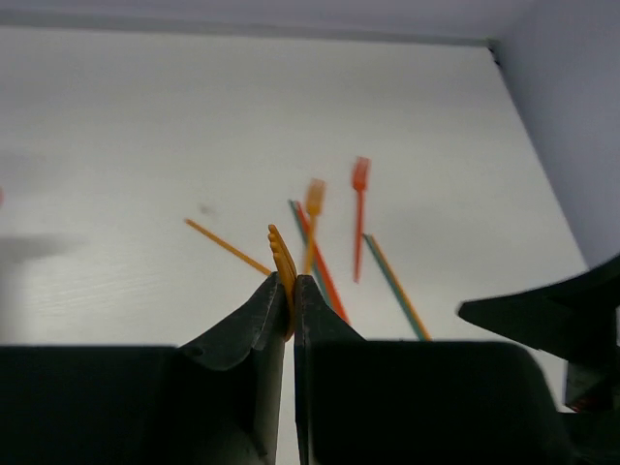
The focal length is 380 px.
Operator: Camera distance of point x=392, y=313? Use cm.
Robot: 49.3 centimeters
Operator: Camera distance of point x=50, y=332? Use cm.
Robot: 35.9 centimeters
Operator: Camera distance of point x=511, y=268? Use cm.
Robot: 58.8 centimeters
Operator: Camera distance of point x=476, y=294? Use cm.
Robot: 54.9 centimeters
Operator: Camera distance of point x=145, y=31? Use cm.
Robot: 49.5 centimeters
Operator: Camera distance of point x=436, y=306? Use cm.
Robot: 51.9 centimeters
